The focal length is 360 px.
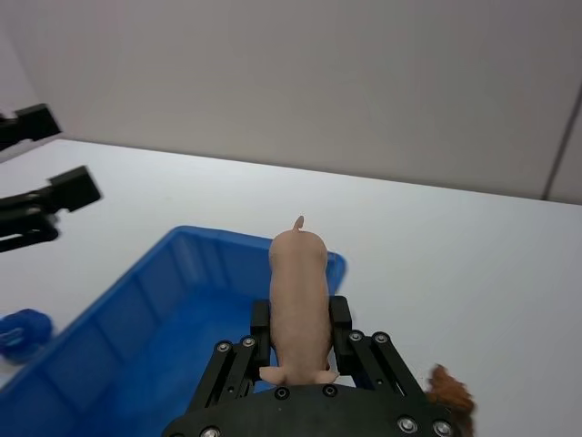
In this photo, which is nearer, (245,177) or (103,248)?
(103,248)

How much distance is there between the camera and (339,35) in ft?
1.444

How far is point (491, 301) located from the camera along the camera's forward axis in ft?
1.084

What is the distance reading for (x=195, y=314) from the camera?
1.153ft

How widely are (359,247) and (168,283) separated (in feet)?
0.688

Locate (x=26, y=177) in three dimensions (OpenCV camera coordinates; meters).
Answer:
(-0.483, -0.075, 0.652)

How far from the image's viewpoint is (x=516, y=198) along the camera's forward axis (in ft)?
1.460

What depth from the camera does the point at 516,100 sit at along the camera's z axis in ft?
1.317

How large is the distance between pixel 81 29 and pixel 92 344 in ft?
1.840

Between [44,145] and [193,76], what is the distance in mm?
425

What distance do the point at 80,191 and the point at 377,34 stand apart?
14.99 inches

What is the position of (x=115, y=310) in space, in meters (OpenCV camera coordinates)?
(-0.144, 0.076, 0.296)

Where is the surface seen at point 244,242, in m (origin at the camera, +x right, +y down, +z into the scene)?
(-0.041, 0.022, 0.327)

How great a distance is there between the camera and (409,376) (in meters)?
0.126

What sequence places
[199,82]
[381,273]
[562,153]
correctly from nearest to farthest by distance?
[381,273] < [562,153] < [199,82]

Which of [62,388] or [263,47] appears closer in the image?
[62,388]

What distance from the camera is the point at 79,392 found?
272mm

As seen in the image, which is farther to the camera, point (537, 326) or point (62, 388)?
point (537, 326)

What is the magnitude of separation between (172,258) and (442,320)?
25.8 cm

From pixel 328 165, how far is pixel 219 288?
274 mm

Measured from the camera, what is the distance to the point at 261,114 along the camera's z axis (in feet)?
1.808

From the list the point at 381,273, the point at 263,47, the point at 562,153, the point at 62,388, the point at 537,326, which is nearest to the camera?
the point at 62,388

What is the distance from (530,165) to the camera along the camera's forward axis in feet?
1.426
